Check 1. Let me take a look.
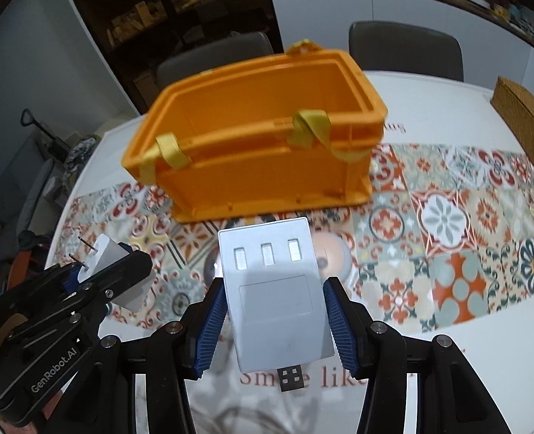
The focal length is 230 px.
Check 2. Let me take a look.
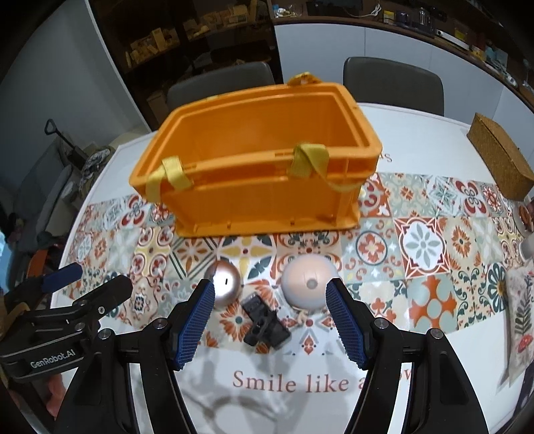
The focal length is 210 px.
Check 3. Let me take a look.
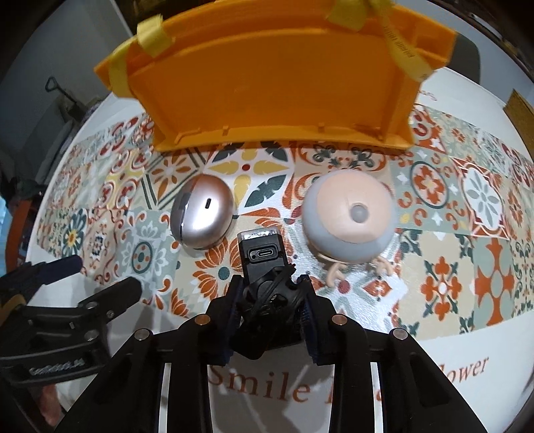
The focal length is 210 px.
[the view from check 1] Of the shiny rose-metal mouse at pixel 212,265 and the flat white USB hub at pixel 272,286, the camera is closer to the flat white USB hub.
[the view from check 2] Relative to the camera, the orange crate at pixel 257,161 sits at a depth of 7.1in.
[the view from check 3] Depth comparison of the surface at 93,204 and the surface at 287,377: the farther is the surface at 93,204.
